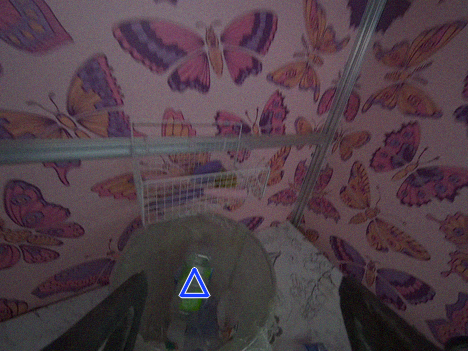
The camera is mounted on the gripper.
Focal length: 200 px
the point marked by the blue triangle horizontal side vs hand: left
